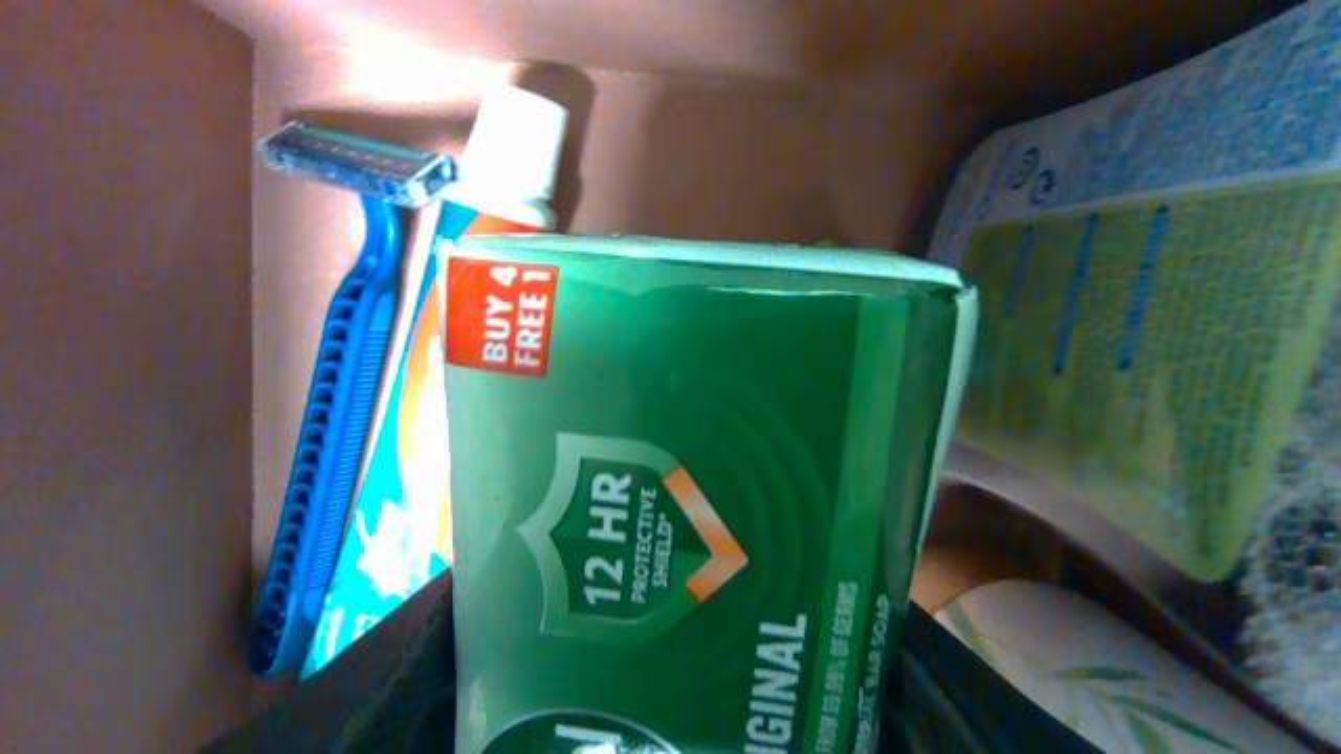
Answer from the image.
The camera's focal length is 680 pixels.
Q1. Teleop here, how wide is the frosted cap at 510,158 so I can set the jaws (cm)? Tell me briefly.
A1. The true width of the frosted cap at 510,158 is 1.6 cm.

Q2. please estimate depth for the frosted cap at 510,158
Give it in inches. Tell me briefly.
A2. The frosted cap at 510,158 appears at a camera distance of 5.0 in.

